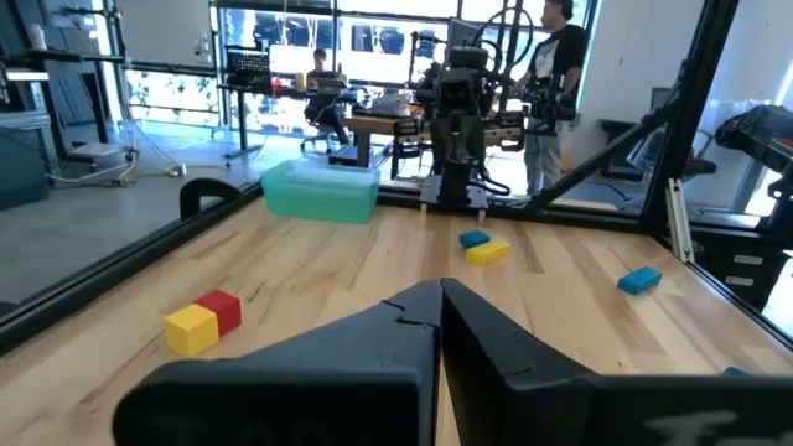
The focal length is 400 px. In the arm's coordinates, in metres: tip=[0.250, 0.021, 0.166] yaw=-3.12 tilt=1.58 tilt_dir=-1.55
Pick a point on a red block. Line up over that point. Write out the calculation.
Red block: pixel (218, 301)
Where the gripper would land: below the image
Error right in the image ~ -0.167 m
Error up in the image ~ 0.233 m
Image right, in the arm's axes = (cos(yaw), sin(yaw)) = (cos(-3.12), sin(-3.12)) = (-1.000, -0.022)
Image up, in the arm's axes = (-sin(yaw), cos(yaw)) = (0.022, -1.000)
Move = error right * image right + error up * image up = -0.167 * (-1.000, -0.022) + 0.233 * (0.022, -1.000) = (0.172, -0.229) m
New position = tip + move = (0.250, 0.021) + (0.172, -0.229) = (0.422, -0.208) m
Length of the move = sqrt(0.172**2 + (-0.229)**2) = 0.286 m
Lined up already (within 0.02 m)? 0.286 >= 0.02, so no
